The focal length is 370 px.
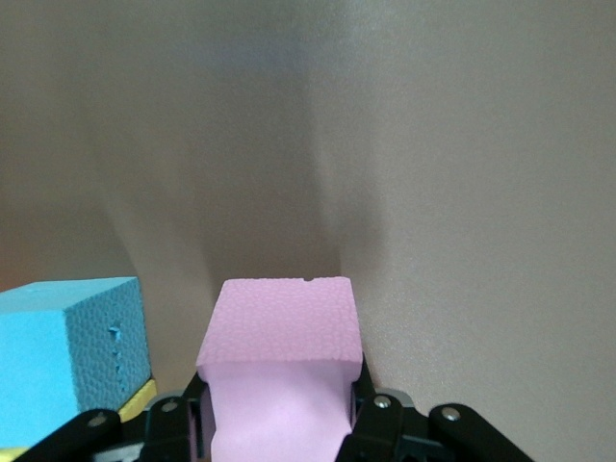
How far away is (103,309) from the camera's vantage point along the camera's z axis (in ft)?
0.565

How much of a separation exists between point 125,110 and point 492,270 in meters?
0.211

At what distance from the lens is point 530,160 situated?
0.187 meters

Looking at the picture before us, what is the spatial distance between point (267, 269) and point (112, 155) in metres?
0.104

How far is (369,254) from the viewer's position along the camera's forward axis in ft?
0.647

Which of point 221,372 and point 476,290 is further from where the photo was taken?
point 476,290

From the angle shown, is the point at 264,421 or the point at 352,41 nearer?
the point at 264,421

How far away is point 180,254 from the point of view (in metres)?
0.203

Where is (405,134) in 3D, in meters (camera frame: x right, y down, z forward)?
(0.049, -0.050, 0.189)

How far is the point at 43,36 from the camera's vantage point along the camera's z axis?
0.637 ft

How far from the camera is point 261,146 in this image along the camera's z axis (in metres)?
0.194

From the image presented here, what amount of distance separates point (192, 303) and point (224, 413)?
8.6cm

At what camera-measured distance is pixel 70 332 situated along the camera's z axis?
0.491ft

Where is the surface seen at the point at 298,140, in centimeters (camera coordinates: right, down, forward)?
(-0.6, -4.8, 19.3)

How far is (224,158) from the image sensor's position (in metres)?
0.196

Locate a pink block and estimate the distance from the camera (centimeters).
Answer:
[279,365], 12.5 centimeters

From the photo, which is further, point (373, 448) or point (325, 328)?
point (325, 328)

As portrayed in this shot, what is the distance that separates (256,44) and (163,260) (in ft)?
0.407
